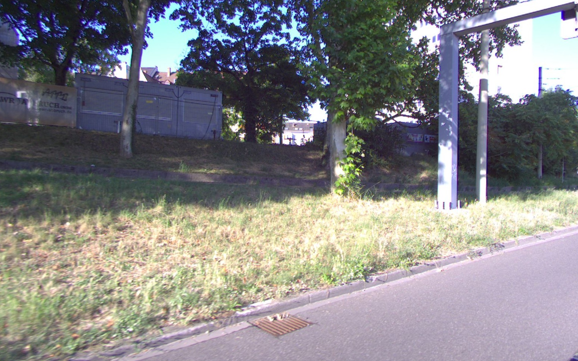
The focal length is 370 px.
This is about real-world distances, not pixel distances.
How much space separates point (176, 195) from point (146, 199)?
750 millimetres

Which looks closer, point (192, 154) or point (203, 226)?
point (203, 226)

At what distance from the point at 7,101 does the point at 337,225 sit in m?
15.5

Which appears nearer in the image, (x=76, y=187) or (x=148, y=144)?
(x=76, y=187)

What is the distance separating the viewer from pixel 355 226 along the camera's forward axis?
7.95 meters

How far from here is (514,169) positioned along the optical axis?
26318 millimetres

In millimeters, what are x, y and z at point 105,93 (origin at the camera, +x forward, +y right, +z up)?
(18381, -9137, 4157)

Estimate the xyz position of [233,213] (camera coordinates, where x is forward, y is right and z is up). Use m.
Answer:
(8.37, -1.25, -0.71)

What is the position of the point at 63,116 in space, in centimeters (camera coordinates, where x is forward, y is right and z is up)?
(1683, -1033, 282)

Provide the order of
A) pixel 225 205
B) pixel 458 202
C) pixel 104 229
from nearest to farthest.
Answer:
pixel 104 229
pixel 225 205
pixel 458 202

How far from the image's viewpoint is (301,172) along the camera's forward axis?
19002 millimetres

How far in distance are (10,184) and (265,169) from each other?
11.4 metres

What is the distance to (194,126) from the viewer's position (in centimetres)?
2033

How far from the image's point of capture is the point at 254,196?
32.9 feet

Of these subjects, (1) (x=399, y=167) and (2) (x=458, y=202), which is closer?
(2) (x=458, y=202)

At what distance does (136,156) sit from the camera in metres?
15.1

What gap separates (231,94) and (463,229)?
1887cm

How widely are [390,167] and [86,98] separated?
58.0 feet

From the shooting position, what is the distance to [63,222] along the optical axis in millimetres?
6697

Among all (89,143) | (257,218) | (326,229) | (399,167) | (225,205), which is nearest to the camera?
(326,229)

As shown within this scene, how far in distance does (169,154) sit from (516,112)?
2591 centimetres

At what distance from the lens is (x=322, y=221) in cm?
831

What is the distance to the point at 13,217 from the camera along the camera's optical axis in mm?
6385
